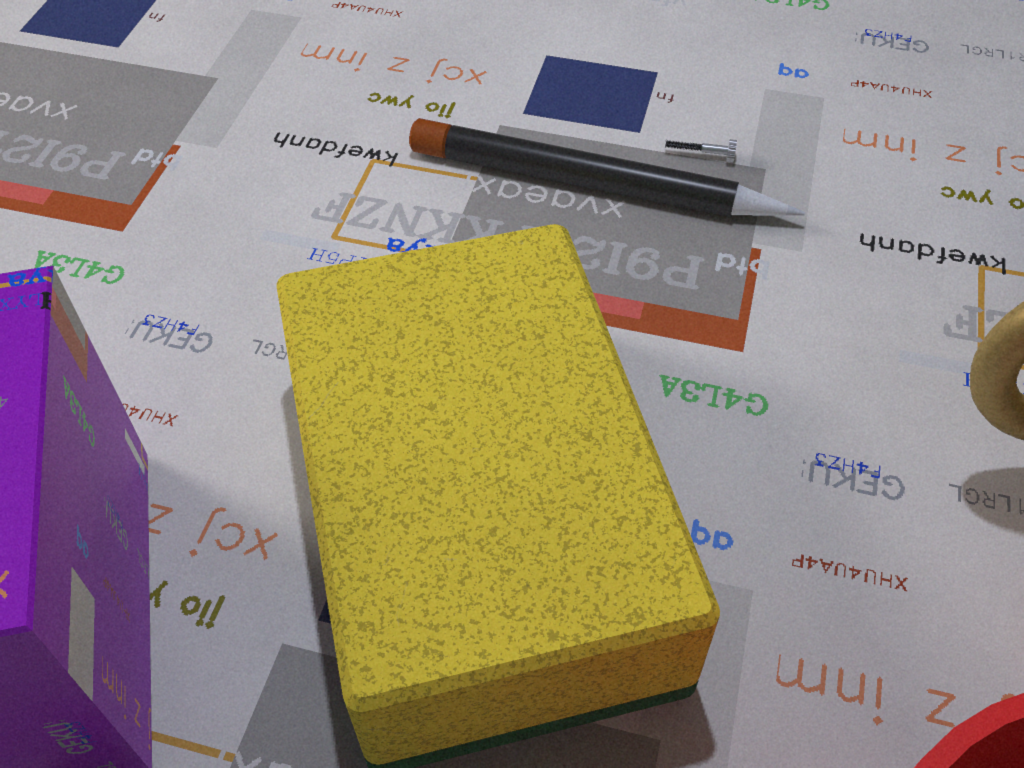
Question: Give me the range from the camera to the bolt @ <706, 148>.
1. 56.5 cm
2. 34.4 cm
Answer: 2.

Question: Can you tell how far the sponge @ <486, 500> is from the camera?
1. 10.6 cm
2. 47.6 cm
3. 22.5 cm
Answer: 3.

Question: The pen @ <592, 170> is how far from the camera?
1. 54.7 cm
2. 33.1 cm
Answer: 2.

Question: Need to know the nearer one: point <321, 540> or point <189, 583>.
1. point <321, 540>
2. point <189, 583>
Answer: 1.

